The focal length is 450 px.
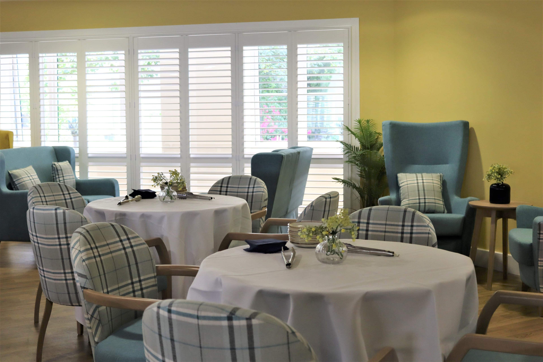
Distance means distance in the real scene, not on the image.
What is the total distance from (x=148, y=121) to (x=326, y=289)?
17.5 ft

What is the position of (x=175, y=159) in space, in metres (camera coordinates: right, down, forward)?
(-1.32, -0.29, 6.24)

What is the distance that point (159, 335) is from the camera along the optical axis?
96 centimetres

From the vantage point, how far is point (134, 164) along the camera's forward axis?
20.8 feet

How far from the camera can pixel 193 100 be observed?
20.2 ft

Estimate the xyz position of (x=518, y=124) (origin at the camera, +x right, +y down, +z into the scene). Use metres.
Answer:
(2.26, -0.52, 4.14)

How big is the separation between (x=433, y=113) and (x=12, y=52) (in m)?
5.77

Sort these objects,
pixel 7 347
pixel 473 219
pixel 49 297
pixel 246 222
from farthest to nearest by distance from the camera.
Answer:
1. pixel 473 219
2. pixel 246 222
3. pixel 7 347
4. pixel 49 297

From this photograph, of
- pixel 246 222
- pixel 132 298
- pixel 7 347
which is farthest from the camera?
pixel 246 222

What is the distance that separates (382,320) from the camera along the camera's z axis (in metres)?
1.40

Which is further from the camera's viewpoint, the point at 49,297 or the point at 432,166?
the point at 432,166

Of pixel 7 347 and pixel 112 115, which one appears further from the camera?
pixel 112 115

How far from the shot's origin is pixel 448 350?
1464mm

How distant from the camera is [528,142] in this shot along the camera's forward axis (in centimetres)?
406

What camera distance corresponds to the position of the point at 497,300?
1.66 meters

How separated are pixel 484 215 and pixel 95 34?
5392 millimetres

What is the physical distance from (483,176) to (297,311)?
3833 millimetres

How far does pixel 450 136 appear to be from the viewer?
15.5 ft

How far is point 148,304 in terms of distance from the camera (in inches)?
61.3

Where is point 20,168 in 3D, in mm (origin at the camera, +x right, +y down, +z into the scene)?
(-2914, -147, 5262)

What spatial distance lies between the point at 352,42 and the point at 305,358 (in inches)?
212

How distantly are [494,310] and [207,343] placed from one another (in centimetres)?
122

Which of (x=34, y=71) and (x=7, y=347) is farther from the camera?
(x=34, y=71)
